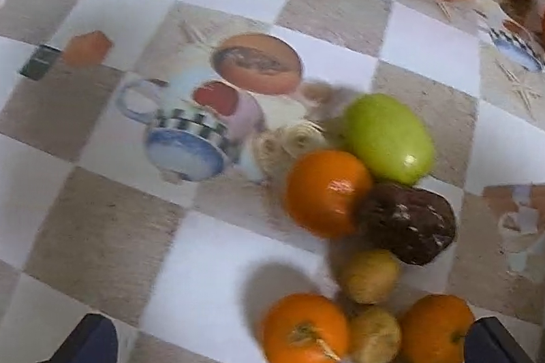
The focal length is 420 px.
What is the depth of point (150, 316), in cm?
17.2
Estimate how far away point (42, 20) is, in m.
0.22
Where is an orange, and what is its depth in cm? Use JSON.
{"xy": [327, 184], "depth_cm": 17.3}
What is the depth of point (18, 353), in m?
0.15
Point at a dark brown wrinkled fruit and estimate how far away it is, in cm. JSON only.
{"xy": [407, 221], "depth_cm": 16.0}
